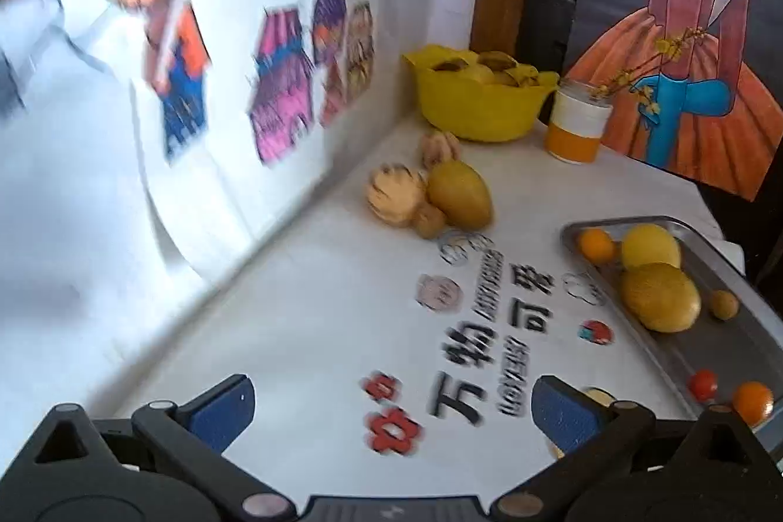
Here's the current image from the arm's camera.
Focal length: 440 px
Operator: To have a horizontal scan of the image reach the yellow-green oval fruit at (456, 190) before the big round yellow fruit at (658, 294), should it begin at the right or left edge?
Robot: Left
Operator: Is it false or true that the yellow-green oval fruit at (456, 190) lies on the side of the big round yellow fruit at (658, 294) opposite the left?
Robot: False
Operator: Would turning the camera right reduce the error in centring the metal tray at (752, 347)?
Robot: Yes
